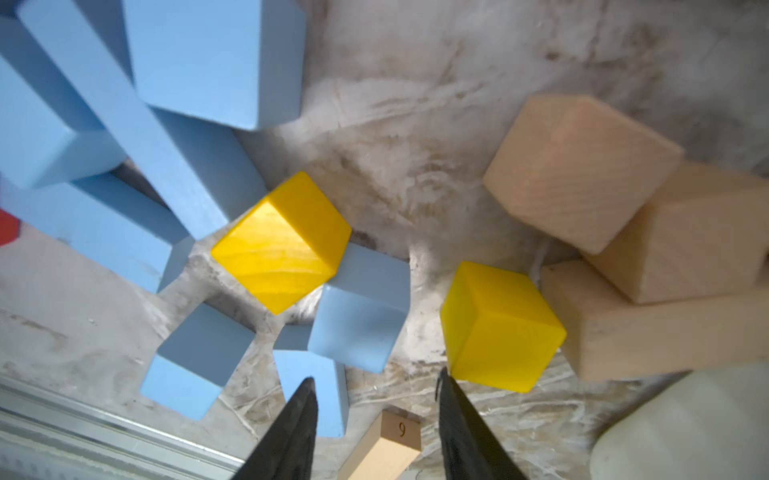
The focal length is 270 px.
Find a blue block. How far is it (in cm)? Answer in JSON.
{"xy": [300, 364], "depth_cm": 12.4}
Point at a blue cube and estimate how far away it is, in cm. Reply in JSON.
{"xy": [198, 355], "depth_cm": 11.5}
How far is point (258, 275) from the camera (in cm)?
8.7
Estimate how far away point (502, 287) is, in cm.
9.8
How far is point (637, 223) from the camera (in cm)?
7.2
